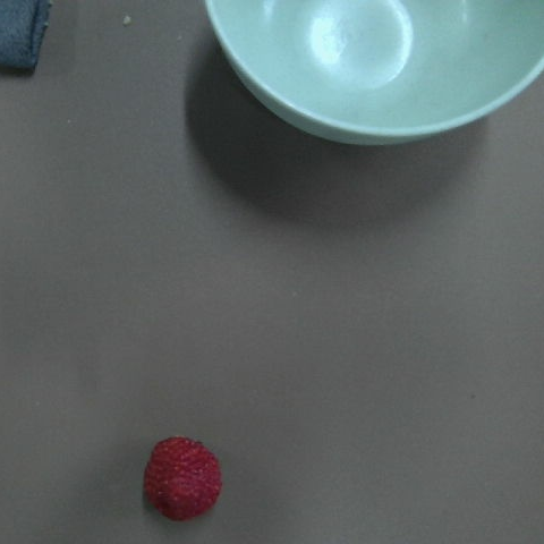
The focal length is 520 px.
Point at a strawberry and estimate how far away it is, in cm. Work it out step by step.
Location: (184, 482)
Edges: (148, 465), (218, 493)
Size in pixels = √((218 - 148)² + (493 - 465)²) = 75 px
Physical size ≈ 3.0 cm
Depth = focal length · physical size / size in pixels = 520 · 3.0 / 75 = 20.8 cm
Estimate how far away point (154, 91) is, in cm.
24.5
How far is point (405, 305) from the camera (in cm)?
23.1
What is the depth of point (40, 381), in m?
0.236
